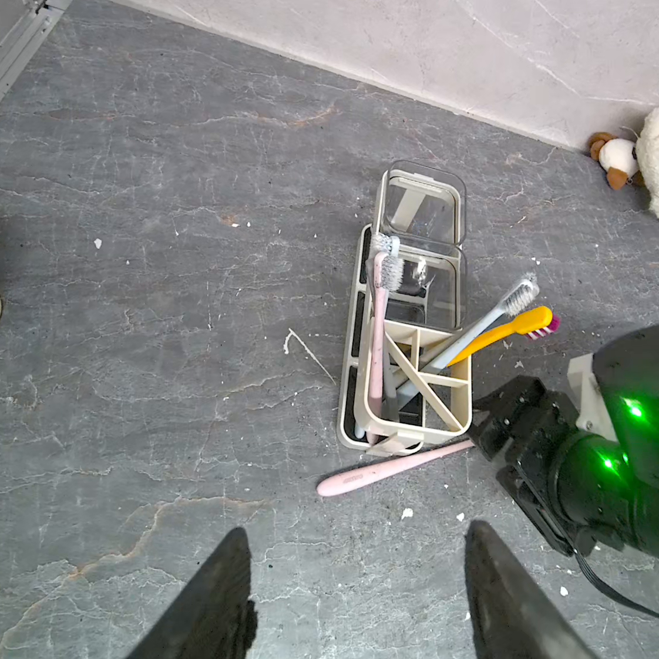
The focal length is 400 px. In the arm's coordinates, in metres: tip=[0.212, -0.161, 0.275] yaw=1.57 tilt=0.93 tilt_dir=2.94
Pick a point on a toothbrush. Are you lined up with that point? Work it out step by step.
Toothbrush: pixel (534, 323)
Going straight down, the gripper lands at: (277, 535)
Offset right in the image ≈ 0.134 m
Offset up in the image ≈ 0.112 m
Image right, in the arm's axes = (cos(yaw), sin(yaw)) = (cos(1.57), sin(1.57)) = (0.001, 1.000)
Image up, in the arm's axes = (-sin(yaw), cos(yaw)) = (-1.000, 0.001)
Move = offset right × image right + offset up × image up = 0.134 × (0.001, 1.000) + 0.112 × (-1.000, 0.001) = (-0.112, 0.134) m
New position = tip + move = (0.212, -0.161) + (-0.112, 0.134) = (0.100, -0.027) m
Distance to move = √((-0.112)² + 0.134²) = 0.175 m
Lined up (within 0.02 m)? 0.175 ≥ 0.02, so no
